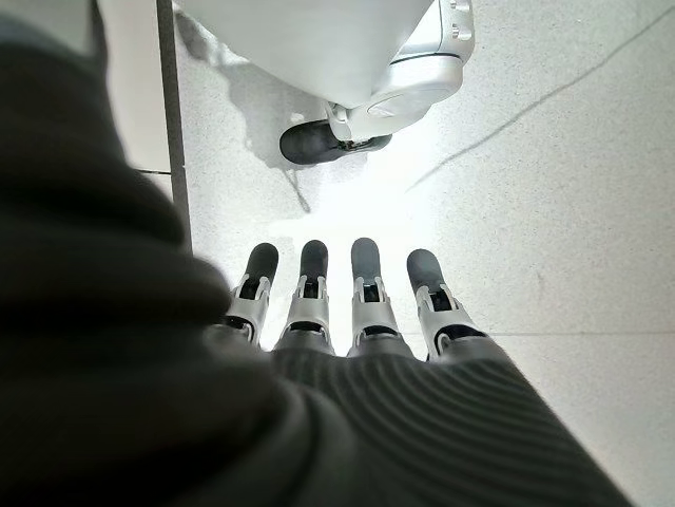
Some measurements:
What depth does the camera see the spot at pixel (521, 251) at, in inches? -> The depth is 20.2 inches.
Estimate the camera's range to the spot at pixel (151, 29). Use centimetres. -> About 38.6 centimetres from the camera.
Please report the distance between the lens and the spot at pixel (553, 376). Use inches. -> Somewhere near 21.4 inches.
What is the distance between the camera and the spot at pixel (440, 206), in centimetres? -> It's roughly 50.7 centimetres from the lens.
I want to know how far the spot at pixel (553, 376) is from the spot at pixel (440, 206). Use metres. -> Close to 0.362 metres.
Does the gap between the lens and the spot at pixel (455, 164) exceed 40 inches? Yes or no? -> No
